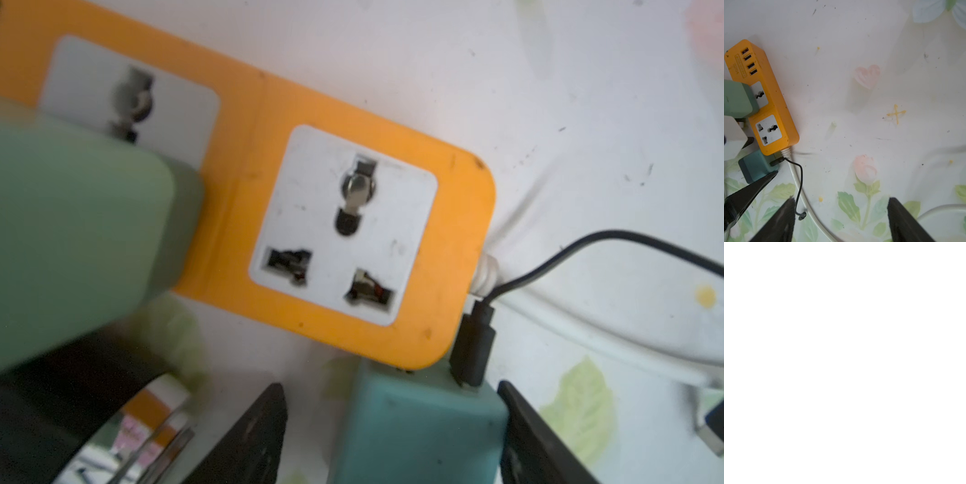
Verify: TCP axis passes within 4.7 cm of the orange power strip near 249,153. Write 1 for yes and 0 for no.
0
Quick one: fingertip distance to the teal adapter near 418,436? In cm, please. Reply in plain English.
The distance from the fingertips to the teal adapter near 418,436 is 2.6 cm.
